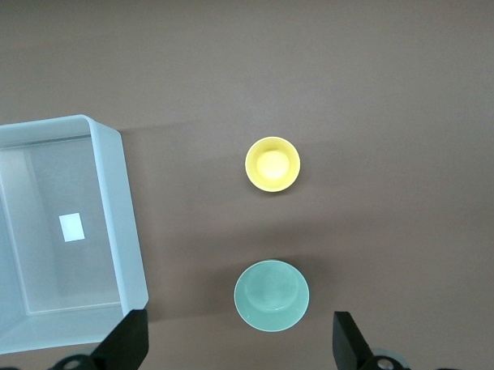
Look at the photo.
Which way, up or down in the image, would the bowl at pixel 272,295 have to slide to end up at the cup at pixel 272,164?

Up.

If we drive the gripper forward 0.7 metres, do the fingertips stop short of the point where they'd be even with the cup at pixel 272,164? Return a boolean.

False

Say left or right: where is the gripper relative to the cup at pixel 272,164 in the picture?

Left.

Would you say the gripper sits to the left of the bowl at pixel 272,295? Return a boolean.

True

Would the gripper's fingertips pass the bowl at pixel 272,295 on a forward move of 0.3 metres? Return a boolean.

False

